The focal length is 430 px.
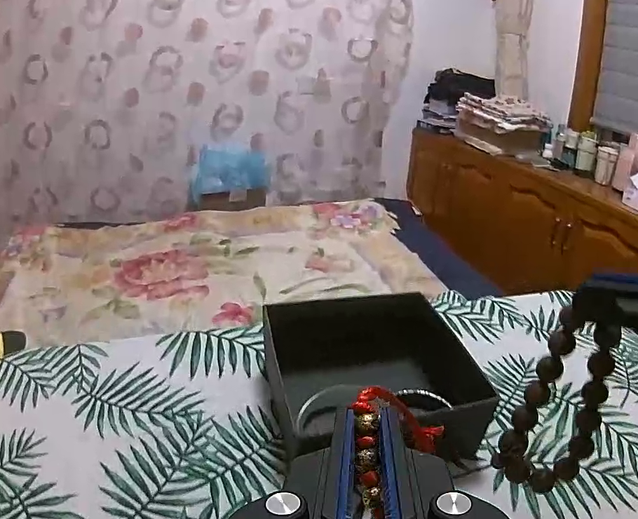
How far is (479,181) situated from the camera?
1.80m

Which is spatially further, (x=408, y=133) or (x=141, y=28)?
(x=408, y=133)

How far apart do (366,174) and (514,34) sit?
1100 mm

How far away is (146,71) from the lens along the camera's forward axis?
1.76 meters

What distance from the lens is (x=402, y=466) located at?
0.276ft

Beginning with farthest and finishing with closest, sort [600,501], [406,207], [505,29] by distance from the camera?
[505,29]
[406,207]
[600,501]

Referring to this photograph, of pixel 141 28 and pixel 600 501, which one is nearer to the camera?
pixel 600 501

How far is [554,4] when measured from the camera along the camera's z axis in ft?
5.44

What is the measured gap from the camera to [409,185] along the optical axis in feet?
7.89

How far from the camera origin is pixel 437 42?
209.7cm

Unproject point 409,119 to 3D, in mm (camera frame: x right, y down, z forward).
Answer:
(477, -781, 2267)

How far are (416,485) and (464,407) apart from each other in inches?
6.55

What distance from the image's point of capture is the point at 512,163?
1.61 m

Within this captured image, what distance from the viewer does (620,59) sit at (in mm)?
1439

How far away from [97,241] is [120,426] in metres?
1.14

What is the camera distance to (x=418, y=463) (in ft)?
0.28

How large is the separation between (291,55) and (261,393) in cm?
197.2

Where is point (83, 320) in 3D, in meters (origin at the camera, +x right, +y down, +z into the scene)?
(-0.536, 0.121, 0.865)

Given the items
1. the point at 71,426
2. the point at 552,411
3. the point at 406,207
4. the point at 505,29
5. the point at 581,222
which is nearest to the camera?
the point at 71,426

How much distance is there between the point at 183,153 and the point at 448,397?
195.5cm

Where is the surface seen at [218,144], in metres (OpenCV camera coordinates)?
(-0.497, -0.568, 2.031)

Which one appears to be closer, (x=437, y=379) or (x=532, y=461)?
(x=532, y=461)

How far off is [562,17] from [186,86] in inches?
72.11
